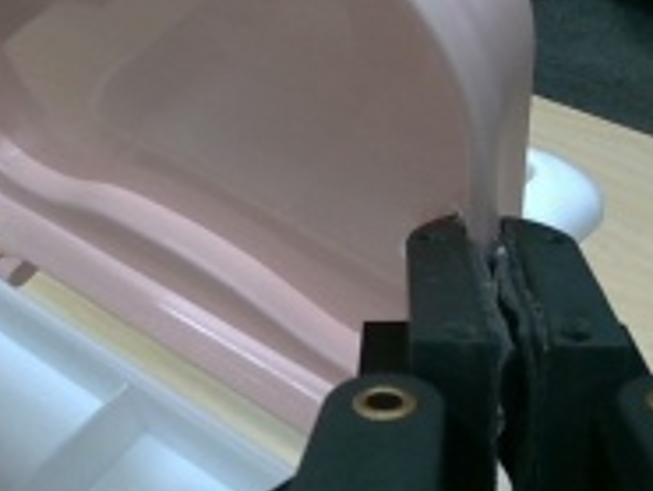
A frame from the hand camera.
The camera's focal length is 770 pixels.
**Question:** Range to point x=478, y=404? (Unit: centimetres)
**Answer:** 8 cm

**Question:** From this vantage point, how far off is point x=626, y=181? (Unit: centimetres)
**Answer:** 47 cm

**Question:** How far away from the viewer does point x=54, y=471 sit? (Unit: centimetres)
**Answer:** 23 cm

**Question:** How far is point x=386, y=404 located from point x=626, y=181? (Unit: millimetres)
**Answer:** 440 mm

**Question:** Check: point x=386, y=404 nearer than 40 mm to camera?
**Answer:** no

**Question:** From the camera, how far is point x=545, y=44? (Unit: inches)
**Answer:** 69 in

